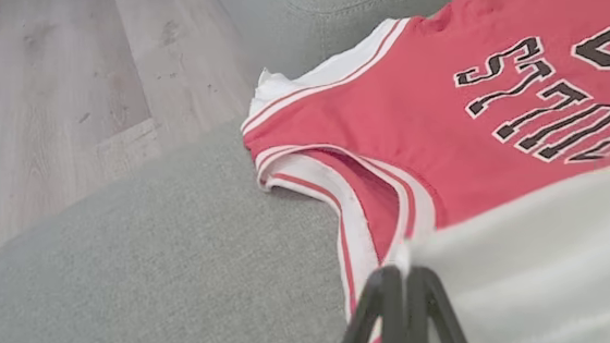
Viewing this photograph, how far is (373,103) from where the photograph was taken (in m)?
0.354

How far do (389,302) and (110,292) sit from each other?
0.908ft

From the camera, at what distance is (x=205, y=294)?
29.6cm

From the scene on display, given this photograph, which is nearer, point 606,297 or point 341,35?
point 606,297

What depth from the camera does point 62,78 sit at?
156.4 cm

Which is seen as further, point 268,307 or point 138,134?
point 138,134

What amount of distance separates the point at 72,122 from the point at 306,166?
3.845ft

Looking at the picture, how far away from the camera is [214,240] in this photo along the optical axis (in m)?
0.326

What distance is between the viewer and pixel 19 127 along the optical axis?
4.719ft

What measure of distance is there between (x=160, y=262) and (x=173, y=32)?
4.302 feet

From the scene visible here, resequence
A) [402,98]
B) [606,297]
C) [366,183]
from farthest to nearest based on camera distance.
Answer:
[402,98], [366,183], [606,297]

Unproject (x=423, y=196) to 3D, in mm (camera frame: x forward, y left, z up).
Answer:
(265, -59, -12)

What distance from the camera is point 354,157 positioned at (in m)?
0.311

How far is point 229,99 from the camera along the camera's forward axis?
1.206m

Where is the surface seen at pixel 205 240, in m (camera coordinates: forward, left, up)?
(0.330, 0.058, -0.041)

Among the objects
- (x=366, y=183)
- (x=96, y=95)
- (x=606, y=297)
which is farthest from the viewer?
(x=96, y=95)

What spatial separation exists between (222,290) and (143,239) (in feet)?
0.289

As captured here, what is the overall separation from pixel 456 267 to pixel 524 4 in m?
0.329

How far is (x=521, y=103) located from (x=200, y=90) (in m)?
1.043

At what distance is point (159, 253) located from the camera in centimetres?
33.8

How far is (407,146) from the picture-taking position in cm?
30.6

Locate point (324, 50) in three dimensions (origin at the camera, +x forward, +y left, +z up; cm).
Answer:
(60.8, -2.3, 13.1)

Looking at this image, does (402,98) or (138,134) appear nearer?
(402,98)
